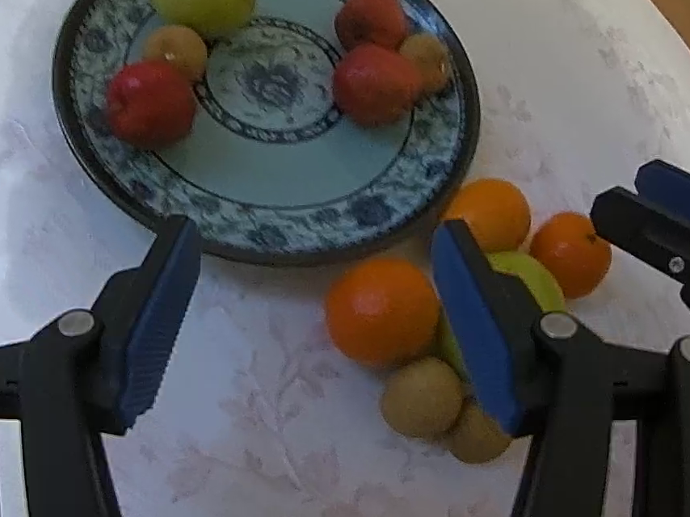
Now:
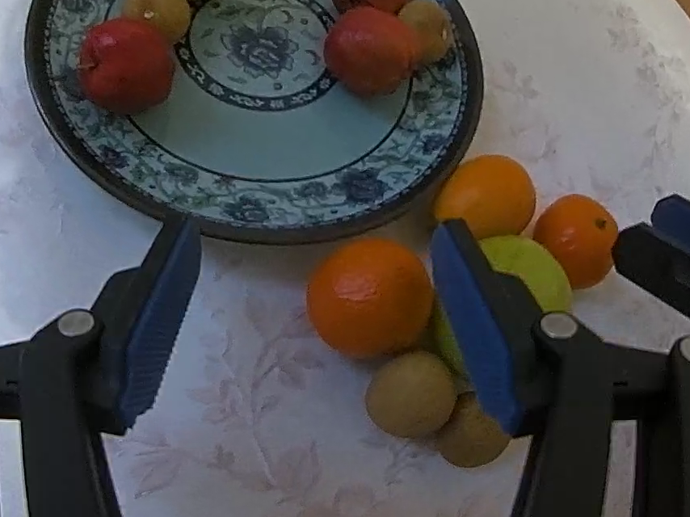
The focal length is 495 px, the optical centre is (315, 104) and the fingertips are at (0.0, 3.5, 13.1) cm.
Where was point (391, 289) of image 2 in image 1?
[400, 304]
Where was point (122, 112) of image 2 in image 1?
[147, 148]
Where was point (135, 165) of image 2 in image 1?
[162, 197]
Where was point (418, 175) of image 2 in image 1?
[422, 199]
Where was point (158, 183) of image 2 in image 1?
[185, 213]
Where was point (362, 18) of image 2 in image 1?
[366, 56]
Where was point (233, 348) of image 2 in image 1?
[258, 362]
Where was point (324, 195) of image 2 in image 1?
[337, 219]
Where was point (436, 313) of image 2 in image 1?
[441, 322]
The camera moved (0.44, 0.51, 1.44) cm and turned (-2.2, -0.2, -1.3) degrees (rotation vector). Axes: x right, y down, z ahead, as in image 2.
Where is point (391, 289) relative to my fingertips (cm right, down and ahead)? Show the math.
Same point in image 1: (400, 304)
Lens distortion: too large to triangulate
Depth by eye: about 12.1 cm
Right of the camera: about 2.0 cm
Down from the camera: about 4.8 cm
Offset = (right, down, depth) - fingertips = (2.0, 4.8, 12.1) - (0.0, 3.5, 13.1) = (2.0, 1.3, -1.0) cm
Between the fingers? maybe
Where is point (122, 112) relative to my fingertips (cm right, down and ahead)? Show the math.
Same point in image 1: (147, 148)
Lens distortion: too large to triangulate
Depth by eye: about 14.8 cm
Right of the camera: about -6.1 cm
Down from the camera: about 0.3 cm
Offset = (right, down, depth) - fingertips = (-6.1, 0.3, 14.8) - (0.0, 3.5, 13.1) = (-6.1, -3.2, 1.7) cm
Between the fingers? no
